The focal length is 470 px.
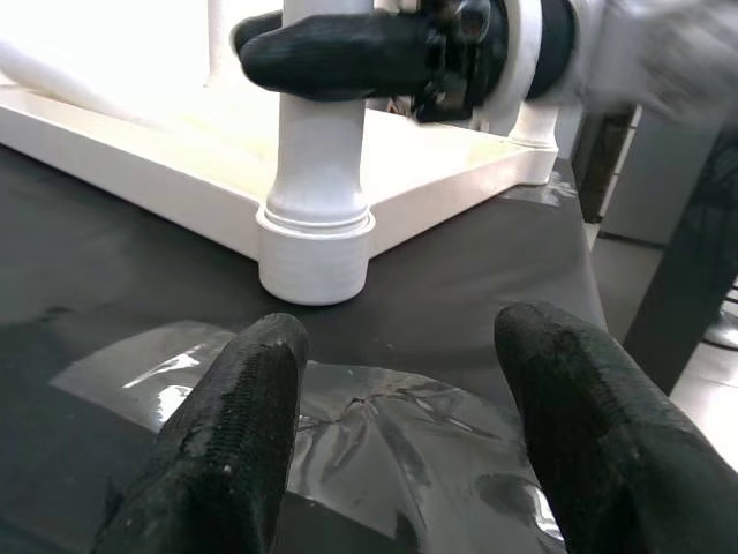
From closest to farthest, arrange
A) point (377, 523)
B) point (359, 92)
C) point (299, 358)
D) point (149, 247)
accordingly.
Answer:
1. point (299, 358)
2. point (377, 523)
3. point (359, 92)
4. point (149, 247)

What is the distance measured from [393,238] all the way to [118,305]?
0.530 feet

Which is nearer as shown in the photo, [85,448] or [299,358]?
[299,358]

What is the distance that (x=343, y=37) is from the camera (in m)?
0.163

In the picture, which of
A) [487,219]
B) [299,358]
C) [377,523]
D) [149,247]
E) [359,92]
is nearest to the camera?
[299,358]

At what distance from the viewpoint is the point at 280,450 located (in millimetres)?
75

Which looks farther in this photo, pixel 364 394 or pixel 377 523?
pixel 364 394

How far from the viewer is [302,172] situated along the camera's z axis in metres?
0.201

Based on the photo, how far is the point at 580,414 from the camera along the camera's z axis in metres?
0.068

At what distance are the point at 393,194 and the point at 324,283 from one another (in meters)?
0.083

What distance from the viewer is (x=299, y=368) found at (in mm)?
93

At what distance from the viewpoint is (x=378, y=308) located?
24.0 centimetres

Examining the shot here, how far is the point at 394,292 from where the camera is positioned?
257mm

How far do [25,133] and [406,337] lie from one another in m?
0.339

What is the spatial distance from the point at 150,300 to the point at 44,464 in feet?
0.314

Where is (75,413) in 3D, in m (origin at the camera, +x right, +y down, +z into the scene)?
(-0.096, 0.044, 0.153)

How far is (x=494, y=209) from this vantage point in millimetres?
421

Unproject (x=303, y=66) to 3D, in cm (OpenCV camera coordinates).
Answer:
(-2.3, -7.5, 16.5)

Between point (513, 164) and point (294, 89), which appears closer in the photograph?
point (294, 89)

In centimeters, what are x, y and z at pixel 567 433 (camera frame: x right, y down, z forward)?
(2.9, 2.3, 7.0)

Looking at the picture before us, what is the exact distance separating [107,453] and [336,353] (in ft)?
0.298

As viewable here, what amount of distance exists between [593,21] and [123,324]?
0.783ft

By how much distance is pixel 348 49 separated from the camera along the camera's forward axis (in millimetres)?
164
